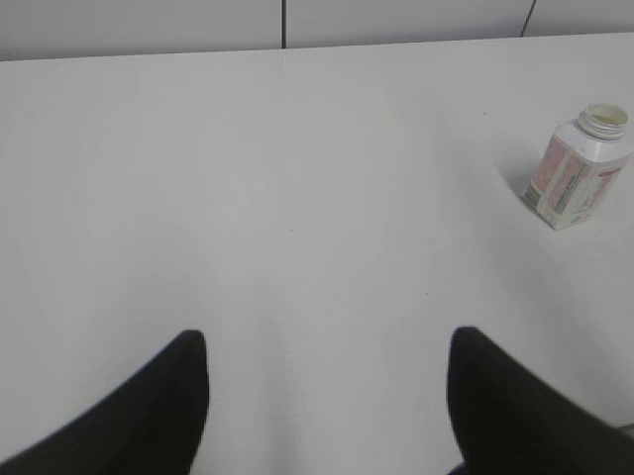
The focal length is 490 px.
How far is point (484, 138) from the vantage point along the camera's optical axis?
1.442 ft

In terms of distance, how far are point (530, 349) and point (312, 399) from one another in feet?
0.441

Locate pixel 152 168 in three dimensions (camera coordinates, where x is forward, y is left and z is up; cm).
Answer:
(41.0, 13.8, 4.4)

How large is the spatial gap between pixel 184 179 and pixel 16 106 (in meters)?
0.212

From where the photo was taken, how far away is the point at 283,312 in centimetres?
31.1

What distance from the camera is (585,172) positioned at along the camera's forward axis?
1.049 feet

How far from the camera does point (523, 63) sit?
53.0cm

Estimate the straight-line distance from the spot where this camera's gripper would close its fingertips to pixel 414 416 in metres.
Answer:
0.170

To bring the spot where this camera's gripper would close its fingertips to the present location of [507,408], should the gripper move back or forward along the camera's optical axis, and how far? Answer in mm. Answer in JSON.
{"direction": "back", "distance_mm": 32}

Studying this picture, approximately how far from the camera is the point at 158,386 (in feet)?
0.297

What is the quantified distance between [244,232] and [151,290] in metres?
0.077

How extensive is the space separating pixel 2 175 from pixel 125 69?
181mm

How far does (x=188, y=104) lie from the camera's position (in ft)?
1.569

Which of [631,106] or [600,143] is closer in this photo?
[600,143]

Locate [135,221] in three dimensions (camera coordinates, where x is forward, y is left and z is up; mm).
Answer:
(367, 136, 0)

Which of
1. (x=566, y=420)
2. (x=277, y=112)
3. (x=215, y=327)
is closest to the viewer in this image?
(x=566, y=420)

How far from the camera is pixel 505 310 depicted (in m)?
0.314

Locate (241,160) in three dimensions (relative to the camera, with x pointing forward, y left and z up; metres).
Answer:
(0.418, 0.065, 0.052)

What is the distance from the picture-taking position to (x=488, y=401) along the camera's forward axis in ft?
0.311

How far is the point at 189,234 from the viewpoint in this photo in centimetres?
35.8

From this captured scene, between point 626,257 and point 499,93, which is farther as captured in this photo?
point 499,93

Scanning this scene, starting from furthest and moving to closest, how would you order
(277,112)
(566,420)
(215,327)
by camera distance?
(277,112)
(215,327)
(566,420)

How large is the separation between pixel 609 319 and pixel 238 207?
0.264 m

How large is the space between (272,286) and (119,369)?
10.3 centimetres

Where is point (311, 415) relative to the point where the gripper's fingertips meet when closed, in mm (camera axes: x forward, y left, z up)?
(147, 6, -70)

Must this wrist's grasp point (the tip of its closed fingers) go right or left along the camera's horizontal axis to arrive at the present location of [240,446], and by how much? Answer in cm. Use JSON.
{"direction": "left", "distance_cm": 4.3}

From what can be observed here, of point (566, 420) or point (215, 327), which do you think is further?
point (215, 327)
